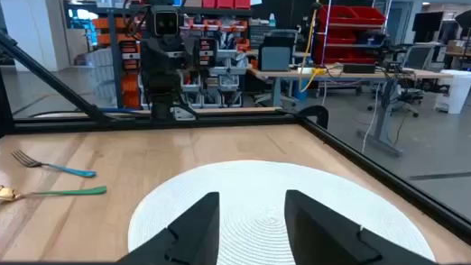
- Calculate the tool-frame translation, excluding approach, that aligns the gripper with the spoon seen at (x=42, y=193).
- left 28.6 centimetres, down 15.8 centimetres
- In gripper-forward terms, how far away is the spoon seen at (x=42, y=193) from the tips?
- roughly 29.3 centimetres
